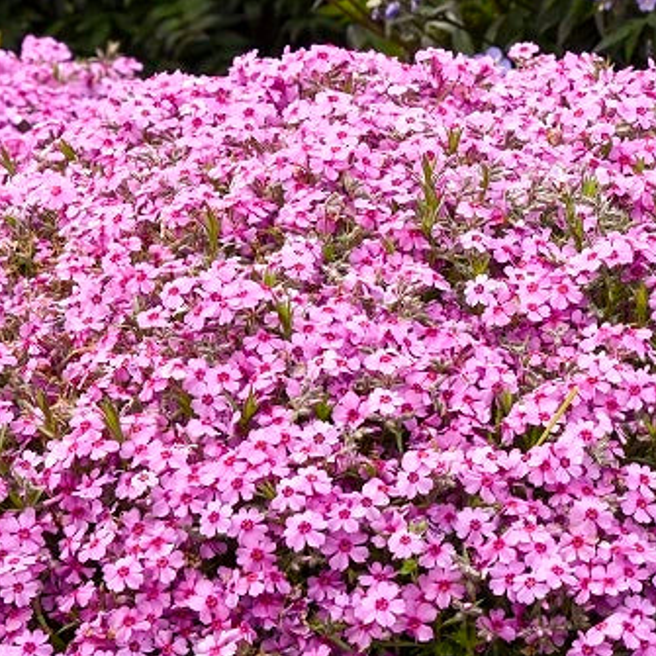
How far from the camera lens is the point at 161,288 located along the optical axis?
11.9 feet

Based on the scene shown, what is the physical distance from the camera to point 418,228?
3.66m

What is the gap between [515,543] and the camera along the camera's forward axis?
312 cm

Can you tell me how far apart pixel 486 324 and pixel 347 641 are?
0.70m

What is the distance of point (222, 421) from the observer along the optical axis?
3358mm

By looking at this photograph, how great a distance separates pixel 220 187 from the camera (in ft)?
13.0

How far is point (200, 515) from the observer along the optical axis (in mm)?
3220

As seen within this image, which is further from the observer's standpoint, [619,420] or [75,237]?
[75,237]

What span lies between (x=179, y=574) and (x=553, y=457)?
692 mm

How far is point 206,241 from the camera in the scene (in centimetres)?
376

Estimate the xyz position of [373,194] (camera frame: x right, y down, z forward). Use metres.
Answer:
(0.09, -0.27, 3.75)

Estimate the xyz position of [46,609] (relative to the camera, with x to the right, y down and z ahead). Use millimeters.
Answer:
(-520, 520, 3363)

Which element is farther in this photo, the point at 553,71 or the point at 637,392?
the point at 553,71

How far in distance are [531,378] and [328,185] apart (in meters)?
0.69

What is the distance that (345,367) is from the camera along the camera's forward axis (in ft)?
10.9

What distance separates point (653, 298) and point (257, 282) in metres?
0.76

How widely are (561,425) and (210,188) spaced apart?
38.5 inches

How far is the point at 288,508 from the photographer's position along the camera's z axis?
10.4 ft

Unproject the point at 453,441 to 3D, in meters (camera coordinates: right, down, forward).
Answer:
(0.22, 0.20, 3.27)

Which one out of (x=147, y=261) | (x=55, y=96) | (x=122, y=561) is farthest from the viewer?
(x=55, y=96)

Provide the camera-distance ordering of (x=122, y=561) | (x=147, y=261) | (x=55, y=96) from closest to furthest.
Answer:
(x=122, y=561) < (x=147, y=261) < (x=55, y=96)

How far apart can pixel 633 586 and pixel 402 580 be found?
40cm
